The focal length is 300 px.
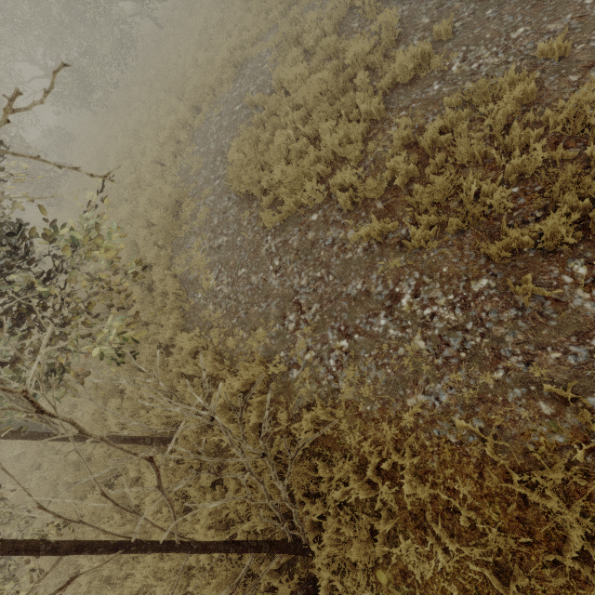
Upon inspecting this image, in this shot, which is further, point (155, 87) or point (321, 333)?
point (155, 87)

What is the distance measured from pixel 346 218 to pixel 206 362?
4.14m

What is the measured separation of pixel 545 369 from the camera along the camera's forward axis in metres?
3.41

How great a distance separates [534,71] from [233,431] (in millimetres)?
7854

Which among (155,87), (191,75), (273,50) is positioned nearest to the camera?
(273,50)

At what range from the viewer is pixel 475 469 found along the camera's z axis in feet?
11.6

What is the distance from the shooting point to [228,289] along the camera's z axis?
287 inches

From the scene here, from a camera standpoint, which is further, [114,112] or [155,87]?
[114,112]

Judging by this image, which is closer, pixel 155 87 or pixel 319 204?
pixel 319 204

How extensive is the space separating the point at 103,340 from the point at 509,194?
7.12 metres

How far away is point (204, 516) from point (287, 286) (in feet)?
13.8

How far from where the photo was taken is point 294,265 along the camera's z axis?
6.37 meters

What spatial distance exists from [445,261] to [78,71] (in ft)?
78.5

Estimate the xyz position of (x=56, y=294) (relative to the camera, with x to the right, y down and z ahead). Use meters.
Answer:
(-4.43, -0.06, 5.46)

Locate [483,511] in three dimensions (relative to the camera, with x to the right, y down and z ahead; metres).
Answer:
(2.11, 2.42, 3.37)

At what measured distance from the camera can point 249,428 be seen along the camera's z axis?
5.23 m

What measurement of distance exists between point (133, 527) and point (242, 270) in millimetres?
5746

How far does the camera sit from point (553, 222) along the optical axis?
12.0 feet

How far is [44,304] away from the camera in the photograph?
466cm

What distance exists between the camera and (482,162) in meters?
4.90

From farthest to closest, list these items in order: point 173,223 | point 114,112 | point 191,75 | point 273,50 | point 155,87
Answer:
point 114,112
point 155,87
point 191,75
point 273,50
point 173,223

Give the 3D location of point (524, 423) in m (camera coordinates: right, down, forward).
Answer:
(2.64, 1.46, 3.45)

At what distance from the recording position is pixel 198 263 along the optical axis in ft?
27.3
